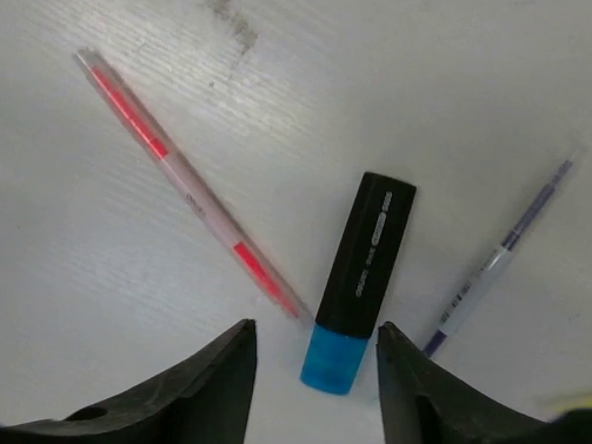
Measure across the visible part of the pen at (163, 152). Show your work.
True size ~ 15.2 cm
Endpoints: (80, 50), (302, 323)
Size in the image = sqrt((302 - 80)**2 + (323 - 50)**2) = 352 px
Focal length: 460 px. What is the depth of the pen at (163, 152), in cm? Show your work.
Depth = focal length * true size / size in the image = 460 * 15.2 / 352 = 19.9 cm
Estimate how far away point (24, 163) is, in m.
0.205
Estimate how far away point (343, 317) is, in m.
0.209
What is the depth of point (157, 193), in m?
0.208
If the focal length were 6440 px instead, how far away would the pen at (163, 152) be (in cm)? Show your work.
Depth = focal length * true size / size in the image = 6440 * 15.2 / 352 = 278.1 cm
